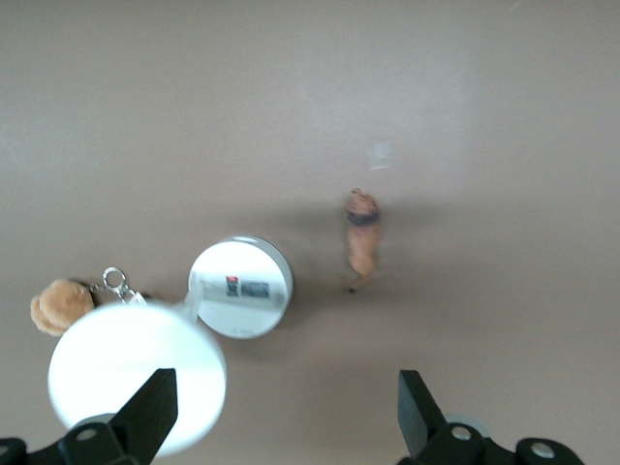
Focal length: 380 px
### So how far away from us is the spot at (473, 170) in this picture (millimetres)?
roughly 413 millimetres

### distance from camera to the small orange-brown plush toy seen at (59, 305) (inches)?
roughly 18 inches

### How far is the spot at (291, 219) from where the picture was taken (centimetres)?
roughly 45 centimetres

